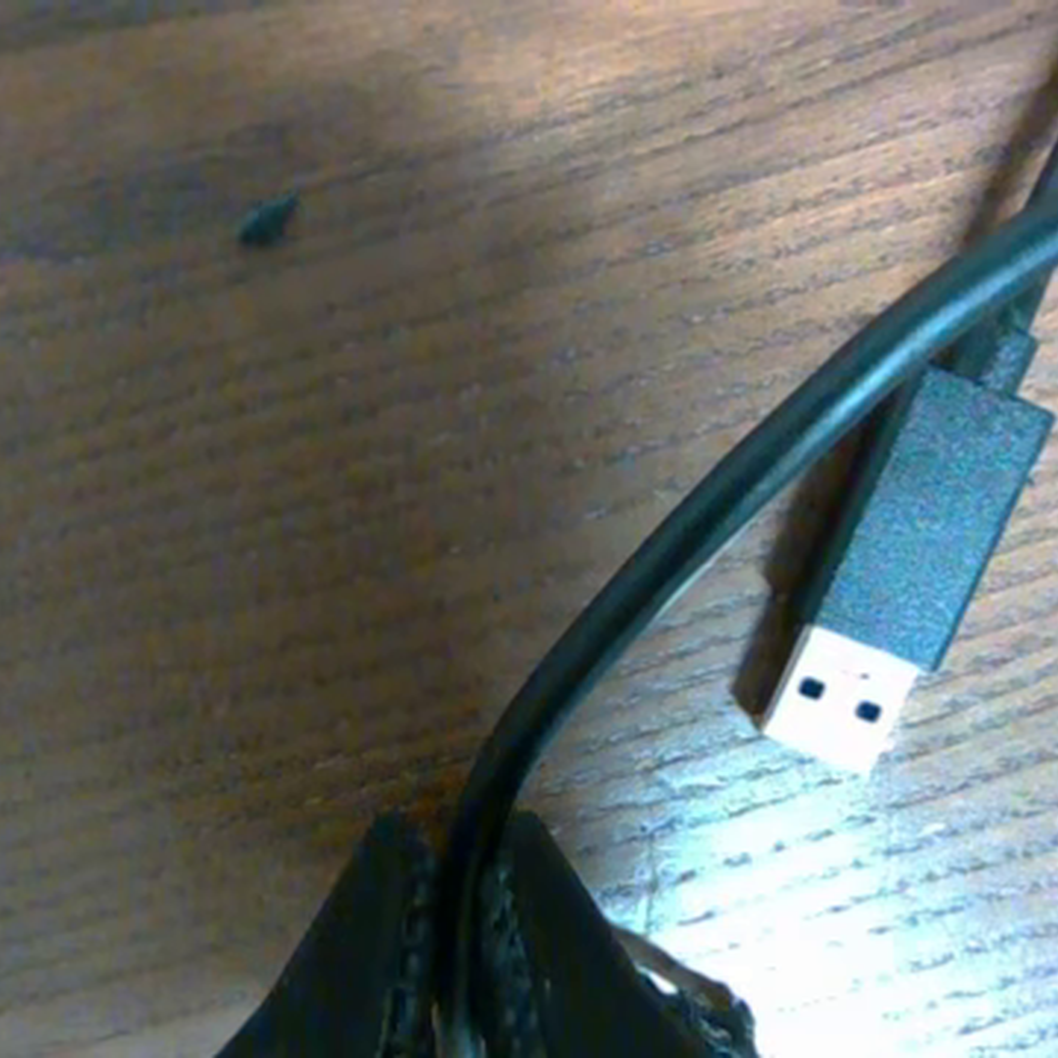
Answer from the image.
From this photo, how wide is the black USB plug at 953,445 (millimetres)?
About 14 mm across.
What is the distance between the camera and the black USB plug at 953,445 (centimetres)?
Roughly 9 cm from the viewpoint.
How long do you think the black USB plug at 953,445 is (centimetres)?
Looks like 4 cm.
